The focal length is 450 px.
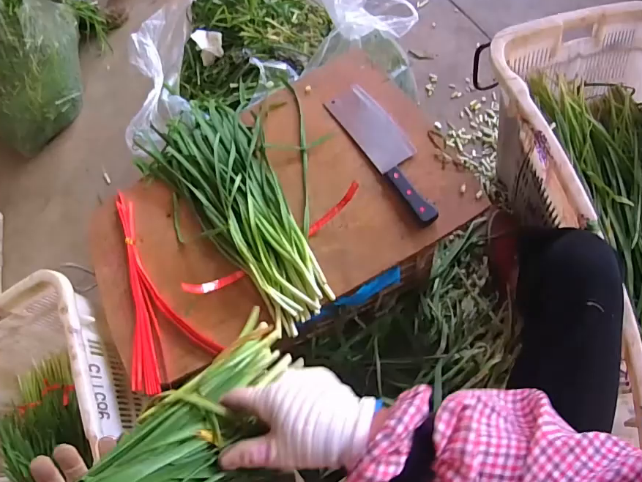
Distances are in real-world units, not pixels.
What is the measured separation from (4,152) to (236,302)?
50.92 inches

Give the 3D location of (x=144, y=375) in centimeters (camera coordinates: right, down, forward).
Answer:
(-26.5, 20.7, 63.1)

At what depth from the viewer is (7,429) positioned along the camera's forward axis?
2.600ft

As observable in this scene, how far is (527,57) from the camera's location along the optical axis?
708mm

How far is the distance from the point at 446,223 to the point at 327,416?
38.8cm

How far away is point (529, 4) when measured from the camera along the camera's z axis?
1207 millimetres

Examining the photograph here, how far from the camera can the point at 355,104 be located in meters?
0.73

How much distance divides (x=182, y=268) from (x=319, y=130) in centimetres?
32.0

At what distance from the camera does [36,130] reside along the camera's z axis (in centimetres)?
129.7

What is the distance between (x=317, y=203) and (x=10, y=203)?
1.29m

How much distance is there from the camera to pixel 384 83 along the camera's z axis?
0.75 m

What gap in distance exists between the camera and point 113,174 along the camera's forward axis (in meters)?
1.24

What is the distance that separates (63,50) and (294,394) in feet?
4.69

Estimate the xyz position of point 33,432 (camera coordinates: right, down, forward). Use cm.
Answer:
(-61.4, 42.7, 78.2)

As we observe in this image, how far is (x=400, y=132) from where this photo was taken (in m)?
0.69

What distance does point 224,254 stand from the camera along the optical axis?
68.2cm

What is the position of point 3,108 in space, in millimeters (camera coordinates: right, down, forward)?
(-1049, -497, 1226)
